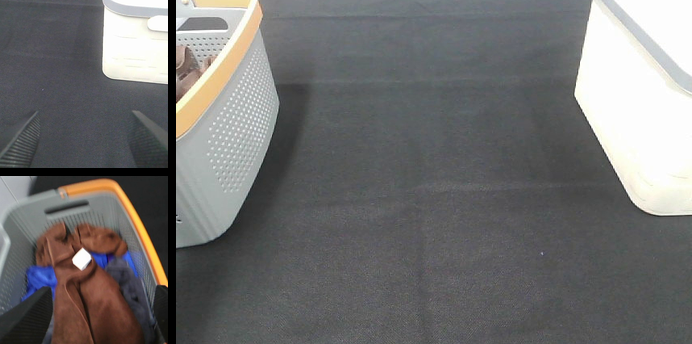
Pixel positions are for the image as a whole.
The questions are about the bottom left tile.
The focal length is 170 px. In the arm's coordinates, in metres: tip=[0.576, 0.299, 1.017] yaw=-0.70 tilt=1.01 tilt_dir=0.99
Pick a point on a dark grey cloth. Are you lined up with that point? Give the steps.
Dark grey cloth: at (126, 277)
Where the gripper would land if lowered vertically: (120, 343)
Gap right in the image ≈ 0.015 m
Gap up in the image ≈ 0.131 m
Image right, in the arm's axes = (cos(yaw), sin(yaw)) = (cos(-0.70), sin(-0.70)) = (0.765, -0.644)
Image up, in the arm's axes = (-sin(yaw), cos(yaw)) = (0.644, 0.765)
Move = gap right · image right + gap up · image up = 0.015 · (0.765, -0.644) + 0.131 · (0.644, 0.765) = (0.096, 0.091) m
Target = tip + move = (0.576, 0.299) + (0.096, 0.091) = (0.672, 0.390) m
Length of the move = √(0.096² + 0.091²) = 0.132 m
Lined up (within 0.02 m)? 0.132 ≥ 0.02, so no
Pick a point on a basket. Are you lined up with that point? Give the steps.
Basket: at (139, 228)
Where the gripper would land if lowered vertically: (120, 343)
Gap right in the image ≈ 0.044 m
Gap up in the image ≈ 0.152 m
Image right, in the arm's axes = (cos(yaw), sin(yaw)) = (cos(-0.70), sin(-0.70)) = (0.765, -0.644)
Image up, in the arm's axes = (-sin(yaw), cos(yaw)) = (0.644, 0.765)
Move = gap right · image right + gap up · image up = 0.044 · (0.765, -0.644) + 0.152 · (0.644, 0.765) = (0.132, 0.088) m
Target = tip + move = (0.576, 0.299) + (0.132, 0.088) = (0.708, 0.387) m
Length of the move = √(0.132² + 0.088²) = 0.159 m
Lined up (within 0.02 m)? 0.159 ≥ 0.02, so no
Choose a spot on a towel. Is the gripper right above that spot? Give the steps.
Towel: at (85, 292)
Where the gripper would land if lowered vertically: (120, 343)
Gap right in the image ≈ -0.063 m
Gap up in the image ≈ 0.090 m
Image right, in the arm's axes = (cos(yaw), sin(yaw)) = (cos(-0.70), sin(-0.70)) = (0.765, -0.644)
Image up, in the arm's axes = (-sin(yaw), cos(yaw)) = (0.644, 0.765)
Move = gap right · image right + gap up · image up = -0.063 · (0.765, -0.644) + 0.090 · (0.644, 0.765) = (0.010, 0.109) m
Target = tip + move = (0.576, 0.299) + (0.010, 0.109) = (0.586, 0.408) m
Length of the move = √(0.010² + 0.109²) = 0.109 m
Lined up (within 0.02 m)? 0.109 ≥ 0.02, so no
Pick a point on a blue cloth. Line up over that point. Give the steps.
Blue cloth: at (38, 276)
Where the gripper would land if lowered vertically: (120, 343)
Gap right in the image ≈ -0.174 m
Gap up in the image ≈ 0.136 m
Image right, in the arm's axes = (cos(yaw), sin(yaw)) = (cos(-0.70), sin(-0.70)) = (0.765, -0.644)
Image up, in the arm's axes = (-sin(yaw), cos(yaw)) = (0.644, 0.765)
Move = gap right · image right + gap up · image up = -0.174 · (0.765, -0.644) + 0.136 · (0.644, 0.765) = (-0.046, 0.216) m
Target = tip + move = (0.576, 0.299) + (-0.046, 0.216) = (0.530, 0.515) m
Length of the move = √((-0.046)² + 0.216²) = 0.221 m
Already lined up (within 0.02 m)? 0.221 ≥ 0.02, so no
